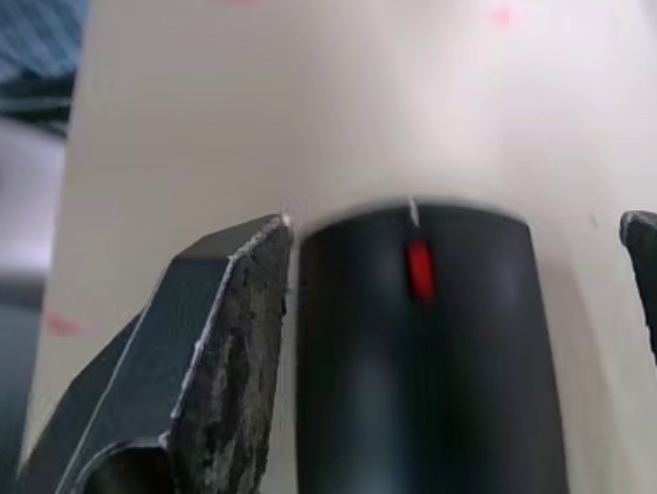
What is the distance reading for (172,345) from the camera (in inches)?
2.62

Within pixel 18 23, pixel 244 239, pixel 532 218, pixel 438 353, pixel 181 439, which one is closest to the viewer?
pixel 181 439

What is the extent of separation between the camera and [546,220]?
17.5cm

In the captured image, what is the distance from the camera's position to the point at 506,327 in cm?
14.3

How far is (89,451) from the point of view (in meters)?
0.060

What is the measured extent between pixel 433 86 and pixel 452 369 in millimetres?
89

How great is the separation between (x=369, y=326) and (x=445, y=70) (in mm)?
87

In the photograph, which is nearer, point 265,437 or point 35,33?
point 265,437

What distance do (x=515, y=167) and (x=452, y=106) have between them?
0.082 ft

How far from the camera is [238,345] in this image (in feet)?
0.245

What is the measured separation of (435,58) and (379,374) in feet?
0.327

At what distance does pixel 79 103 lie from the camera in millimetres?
197

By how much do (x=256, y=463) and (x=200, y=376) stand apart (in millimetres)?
19

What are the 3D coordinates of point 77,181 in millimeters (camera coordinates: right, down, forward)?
(-67, -18, 189)

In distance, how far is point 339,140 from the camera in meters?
0.187

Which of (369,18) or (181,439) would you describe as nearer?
(181,439)

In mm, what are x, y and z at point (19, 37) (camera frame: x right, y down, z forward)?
(-335, -229, 756)

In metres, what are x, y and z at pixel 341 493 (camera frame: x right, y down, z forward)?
(0.003, 0.047, 0.135)

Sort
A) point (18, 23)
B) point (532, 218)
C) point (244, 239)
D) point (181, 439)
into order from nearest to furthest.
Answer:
point (181, 439), point (244, 239), point (532, 218), point (18, 23)

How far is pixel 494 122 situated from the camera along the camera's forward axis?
0.185 metres

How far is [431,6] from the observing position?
0.199 meters

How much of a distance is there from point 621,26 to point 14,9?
0.687 m
